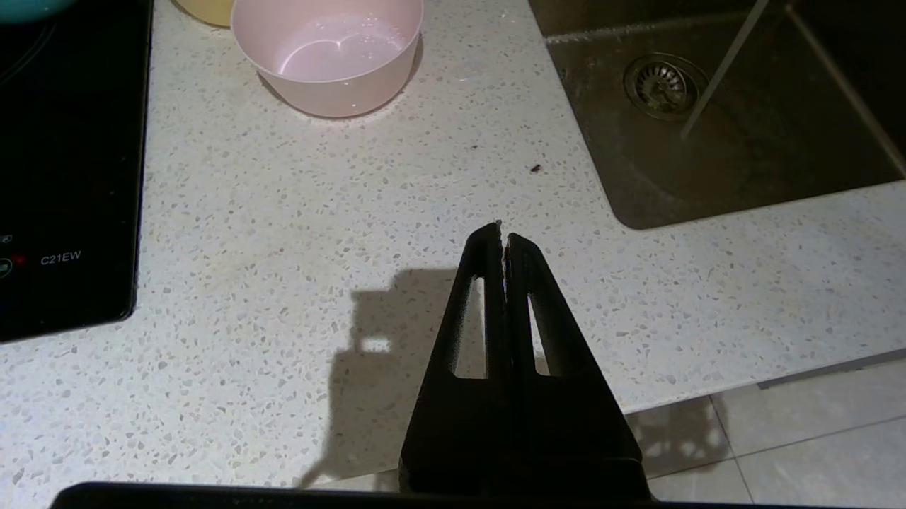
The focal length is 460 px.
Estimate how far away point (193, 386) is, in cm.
24.8
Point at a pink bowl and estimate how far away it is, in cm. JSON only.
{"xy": [330, 53], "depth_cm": 33.9}
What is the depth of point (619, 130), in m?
0.58
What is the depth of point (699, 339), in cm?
25.8
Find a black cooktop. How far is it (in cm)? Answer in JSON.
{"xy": [64, 162], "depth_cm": 29.5}
